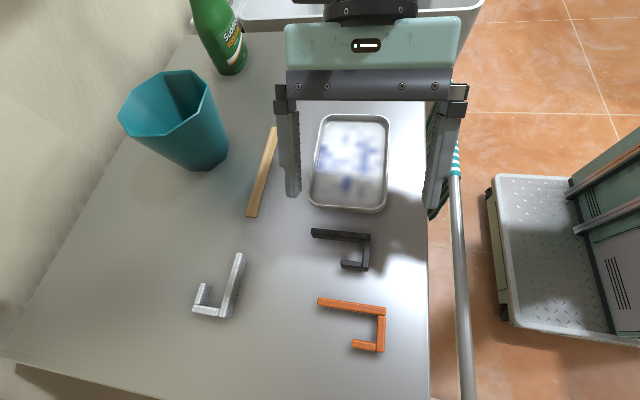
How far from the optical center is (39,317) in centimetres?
32.2

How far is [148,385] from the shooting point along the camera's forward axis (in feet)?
0.898

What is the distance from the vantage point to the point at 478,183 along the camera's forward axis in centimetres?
123.7

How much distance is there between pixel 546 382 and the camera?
89.1cm

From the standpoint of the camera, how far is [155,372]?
278 mm

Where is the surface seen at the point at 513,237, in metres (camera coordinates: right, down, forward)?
(0.706, 0.137, 0.957)

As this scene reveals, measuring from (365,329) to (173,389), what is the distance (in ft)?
0.677

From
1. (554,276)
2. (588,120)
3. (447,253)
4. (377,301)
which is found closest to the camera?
(377,301)

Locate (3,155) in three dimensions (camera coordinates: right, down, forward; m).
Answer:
(-0.384, -0.054, 0.319)

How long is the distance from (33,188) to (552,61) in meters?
2.204

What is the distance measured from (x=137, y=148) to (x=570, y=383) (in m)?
1.412

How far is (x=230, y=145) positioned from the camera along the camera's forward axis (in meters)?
0.404

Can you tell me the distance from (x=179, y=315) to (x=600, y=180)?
3.986ft

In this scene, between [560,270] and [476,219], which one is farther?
[476,219]

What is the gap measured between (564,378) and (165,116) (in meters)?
1.374

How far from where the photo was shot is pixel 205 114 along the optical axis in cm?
31.5

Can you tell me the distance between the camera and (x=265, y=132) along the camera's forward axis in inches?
15.98

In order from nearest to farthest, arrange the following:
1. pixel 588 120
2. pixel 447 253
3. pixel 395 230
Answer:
pixel 395 230 < pixel 447 253 < pixel 588 120

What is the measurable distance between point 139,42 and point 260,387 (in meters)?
0.594

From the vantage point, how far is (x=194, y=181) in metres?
0.383

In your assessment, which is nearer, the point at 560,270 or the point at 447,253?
the point at 560,270

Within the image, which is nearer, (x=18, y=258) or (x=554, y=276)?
(x=18, y=258)

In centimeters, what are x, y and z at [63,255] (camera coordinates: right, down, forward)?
(-34.8, 7.5, 35.7)
